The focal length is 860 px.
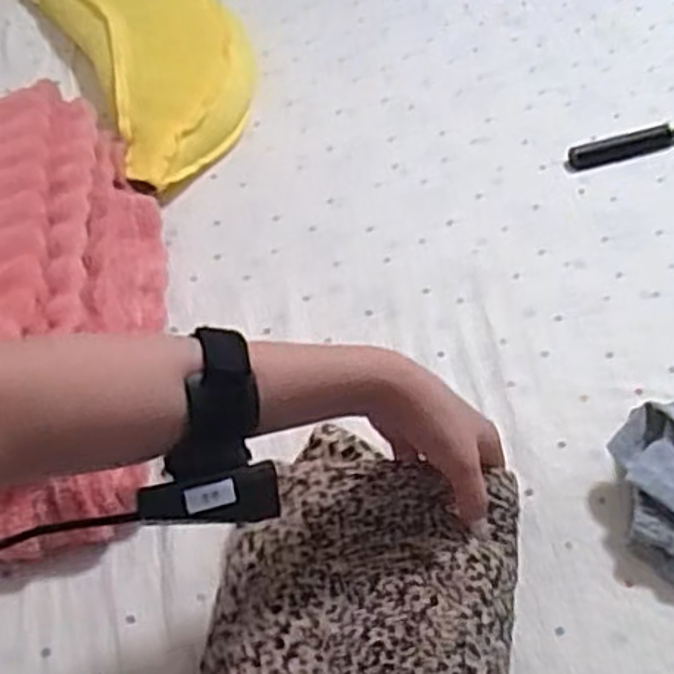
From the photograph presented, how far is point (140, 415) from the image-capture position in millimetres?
426

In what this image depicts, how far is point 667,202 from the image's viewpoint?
815mm

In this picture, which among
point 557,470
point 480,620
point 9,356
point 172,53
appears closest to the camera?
point 9,356

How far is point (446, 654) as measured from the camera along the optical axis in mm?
480

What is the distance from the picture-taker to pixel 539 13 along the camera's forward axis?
110.2 cm

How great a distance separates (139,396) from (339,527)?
0.193 m

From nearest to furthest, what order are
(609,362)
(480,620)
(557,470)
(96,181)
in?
(480,620) → (557,470) → (609,362) → (96,181)

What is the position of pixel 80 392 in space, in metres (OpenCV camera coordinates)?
(-0.113, 0.025, 0.410)

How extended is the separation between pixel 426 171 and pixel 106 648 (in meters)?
0.532

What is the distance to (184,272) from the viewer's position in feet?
2.664

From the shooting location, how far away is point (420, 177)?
870mm

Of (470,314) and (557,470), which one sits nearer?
(557,470)

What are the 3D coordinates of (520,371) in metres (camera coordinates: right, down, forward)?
(0.150, 0.028, 0.686)

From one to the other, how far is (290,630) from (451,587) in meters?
0.102

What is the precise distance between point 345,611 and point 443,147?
21.10 inches

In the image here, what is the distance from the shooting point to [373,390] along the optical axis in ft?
1.601

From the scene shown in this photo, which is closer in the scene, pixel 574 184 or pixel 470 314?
pixel 470 314

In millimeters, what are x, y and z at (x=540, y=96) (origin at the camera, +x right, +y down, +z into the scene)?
(232, -273, 958)

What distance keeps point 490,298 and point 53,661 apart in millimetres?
431

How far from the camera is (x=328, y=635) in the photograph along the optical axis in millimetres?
524

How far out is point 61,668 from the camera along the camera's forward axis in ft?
1.859

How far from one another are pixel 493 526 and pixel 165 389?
23.1 centimetres
